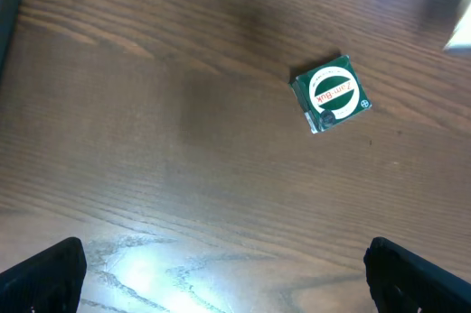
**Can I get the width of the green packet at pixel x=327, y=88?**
~6.5 centimeters

